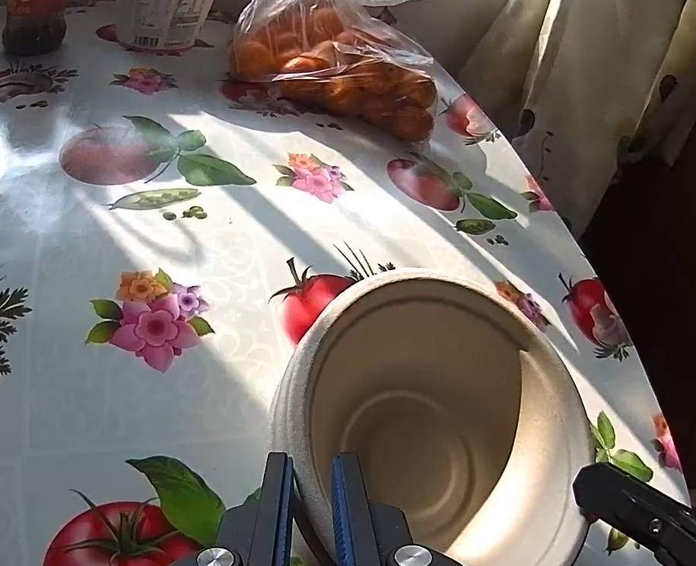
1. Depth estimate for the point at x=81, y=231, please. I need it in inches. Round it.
9 in.
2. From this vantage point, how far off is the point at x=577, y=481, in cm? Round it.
15 cm.
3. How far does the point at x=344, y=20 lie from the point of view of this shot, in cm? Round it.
40 cm.
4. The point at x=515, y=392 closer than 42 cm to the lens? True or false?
True.
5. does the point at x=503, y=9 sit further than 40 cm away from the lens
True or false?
True.
